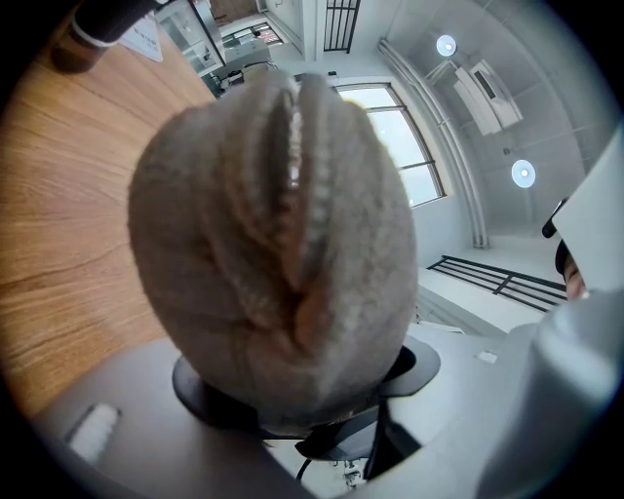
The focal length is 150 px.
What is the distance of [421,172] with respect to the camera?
117.69 inches

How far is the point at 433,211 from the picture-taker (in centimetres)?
283.7

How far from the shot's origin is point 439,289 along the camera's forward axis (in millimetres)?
1995

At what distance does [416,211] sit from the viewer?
9.213ft

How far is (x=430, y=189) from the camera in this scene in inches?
119.23

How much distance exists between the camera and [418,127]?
9.105ft

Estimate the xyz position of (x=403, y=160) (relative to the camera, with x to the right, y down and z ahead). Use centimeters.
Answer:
(223.6, -211.1, 297.9)

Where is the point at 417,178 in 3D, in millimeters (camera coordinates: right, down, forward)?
(2602, -1659, 2986)

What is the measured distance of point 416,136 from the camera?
9.579ft

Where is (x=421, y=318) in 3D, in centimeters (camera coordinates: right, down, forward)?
(251.7, 166.6, 272.5)

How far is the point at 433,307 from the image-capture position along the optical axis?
7.163ft

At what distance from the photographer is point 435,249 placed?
289.8 cm
